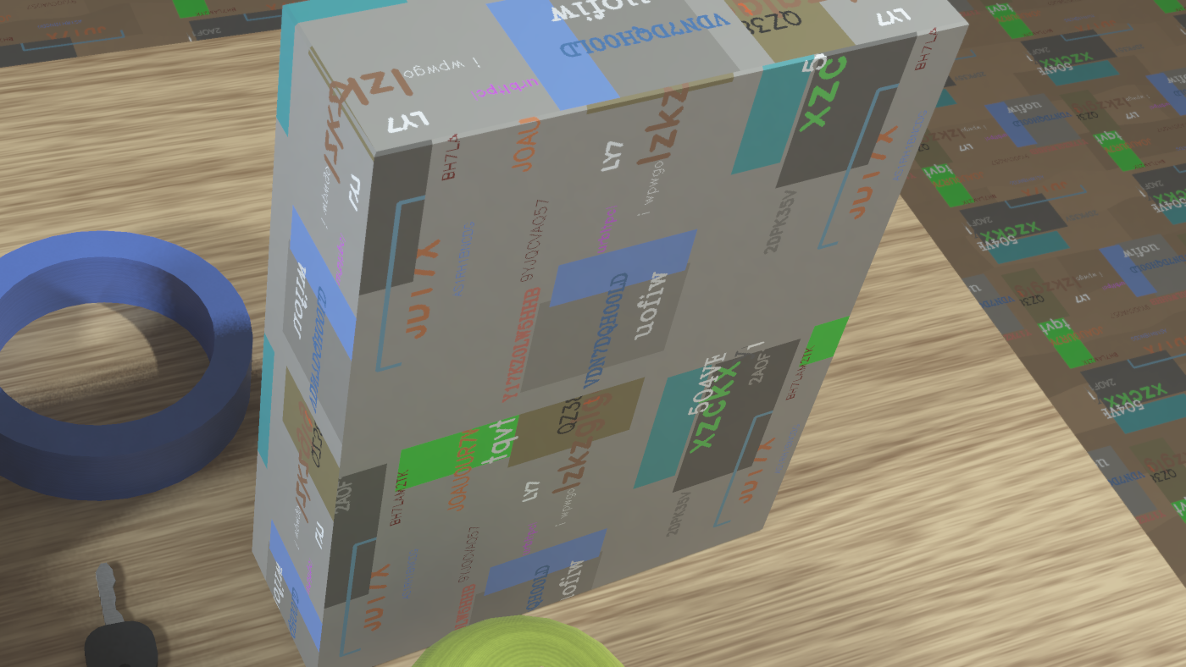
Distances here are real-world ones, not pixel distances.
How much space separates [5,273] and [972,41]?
1470 millimetres

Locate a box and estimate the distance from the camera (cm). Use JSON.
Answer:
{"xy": [557, 287], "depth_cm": 47.2}

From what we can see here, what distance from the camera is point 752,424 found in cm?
57.9

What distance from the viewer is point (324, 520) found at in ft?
1.679

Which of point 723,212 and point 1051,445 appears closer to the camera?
point 723,212

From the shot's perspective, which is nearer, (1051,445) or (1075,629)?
(1075,629)

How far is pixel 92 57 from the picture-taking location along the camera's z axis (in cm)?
74.4

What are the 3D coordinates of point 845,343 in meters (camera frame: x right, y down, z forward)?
(0.099, 0.004, 0.709)

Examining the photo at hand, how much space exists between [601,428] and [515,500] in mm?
34

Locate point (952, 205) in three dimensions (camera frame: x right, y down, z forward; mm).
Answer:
(347, -124, 1752)

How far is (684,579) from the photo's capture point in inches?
24.43

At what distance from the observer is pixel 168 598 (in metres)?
0.581

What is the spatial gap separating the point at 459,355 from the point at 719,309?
0.278 ft

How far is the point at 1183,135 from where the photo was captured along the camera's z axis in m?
1.887

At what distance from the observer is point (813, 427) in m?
0.677

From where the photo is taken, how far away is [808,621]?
0.618m

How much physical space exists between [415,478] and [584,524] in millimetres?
84

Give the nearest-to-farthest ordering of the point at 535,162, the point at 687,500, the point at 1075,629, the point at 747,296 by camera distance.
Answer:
the point at 535,162
the point at 747,296
the point at 687,500
the point at 1075,629
